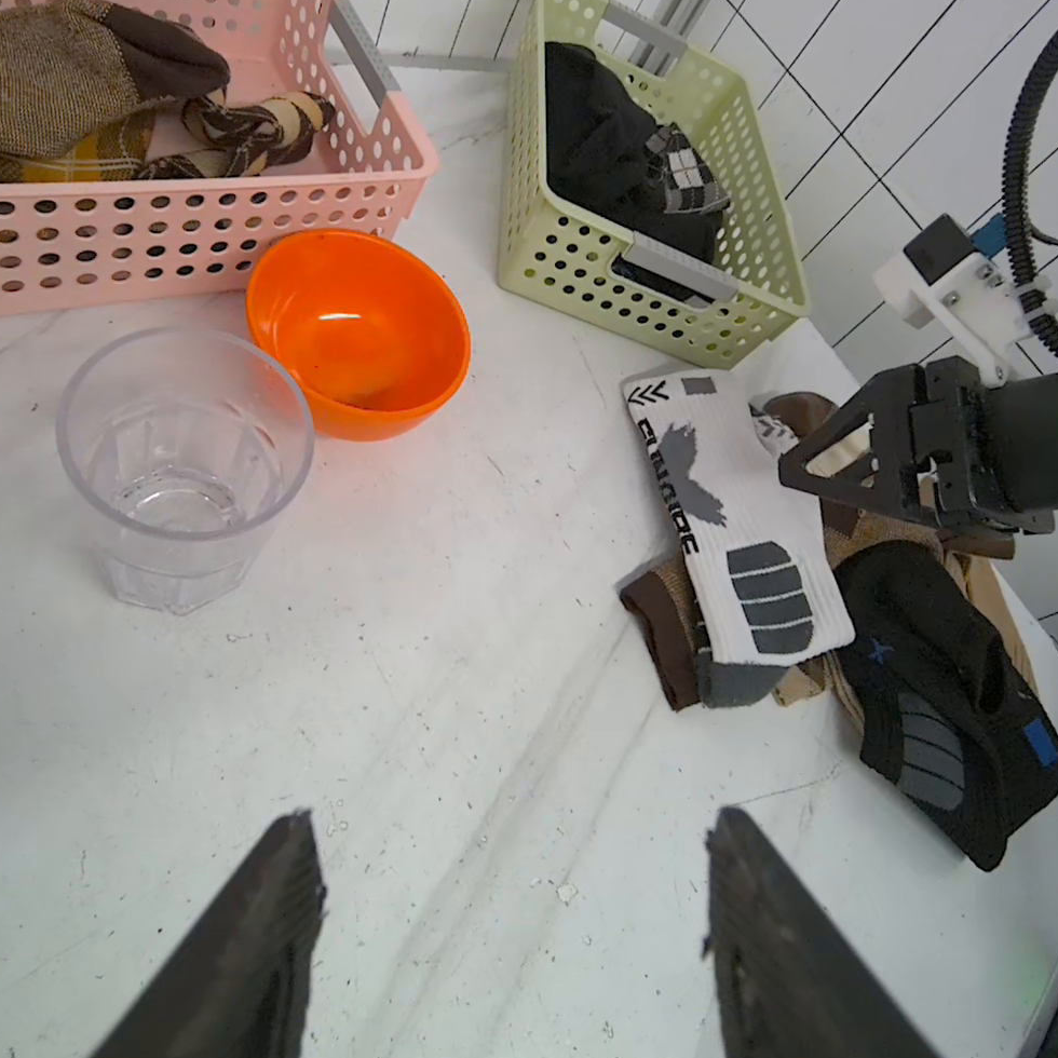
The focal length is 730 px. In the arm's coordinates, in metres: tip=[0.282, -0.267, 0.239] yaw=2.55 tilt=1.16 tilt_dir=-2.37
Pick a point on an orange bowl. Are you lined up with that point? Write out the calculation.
Orange bowl: at (354, 311)
Spot straight below the gripper: (224, 947)
Offset right in the image ≈ 0.009 m
Offset up in the image ≈ 0.270 m
Image right, in the arm's axes = (cos(yaw), sin(yaw)) = (cos(2.55), sin(2.55)) = (-0.830, 0.558)
Image up, in the arm's axes = (-sin(yaw), cos(yaw)) = (-0.558, -0.830)
Move = offset right · image right + offset up · image up = 0.009 · (-0.830, 0.558) + 0.270 · (-0.558, -0.830) = (-0.158, -0.219) m
Target = tip + move = (0.282, -0.267) + (-0.158, -0.219) = (0.124, -0.486) m
Distance to move = √((-0.158)² + (-0.219)²) = 0.270 m
Lined up (within 0.02 m)? 0.270 ≥ 0.02, so no
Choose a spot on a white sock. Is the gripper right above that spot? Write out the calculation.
White sock: at (749, 527)
Spot straight below the gripper: (224, 947)
Offset right in the image ≈ 0.251 m
Offset up in the image ≈ 0.194 m
Image right, in the arm's axes = (cos(yaw), sin(yaw)) = (cos(2.55), sin(2.55)) = (-0.830, 0.558)
Image up, in the arm's axes = (-sin(yaw), cos(yaw)) = (-0.558, -0.830)
Move = offset right · image right + offset up · image up = 0.251 · (-0.830, 0.558) + 0.194 · (-0.558, -0.830) = (-0.317, -0.021) m
Target = tip + move = (0.282, -0.267) + (-0.317, -0.021) = (-0.035, -0.288) m
Distance to move = √((-0.317)² + (-0.021)²) = 0.318 m
Lined up (within 0.02 m)? 0.318 ≥ 0.02, so no
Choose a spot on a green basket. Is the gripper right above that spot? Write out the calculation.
Green basket: at (563, 244)
Spot straight below the gripper: (224, 947)
Offset right in the image ≈ 0.126 m
Offset up in the image ≈ 0.344 m
Image right, in the arm's axes = (cos(yaw), sin(yaw)) = (cos(2.55), sin(2.55)) = (-0.830, 0.558)
Image up, in the arm's axes = (-sin(yaw), cos(yaw)) = (-0.558, -0.830)
Move = offset right · image right + offset up · image up = 0.126 · (-0.830, 0.558) + 0.344 · (-0.558, -0.830) = (-0.297, -0.215) m
Target = tip + move = (0.282, -0.267) + (-0.297, -0.215) = (-0.015, -0.482) m
Distance to move = √((-0.297)² + (-0.215)²) = 0.367 m
Lined up (within 0.02 m)? 0.367 ≥ 0.02, so no
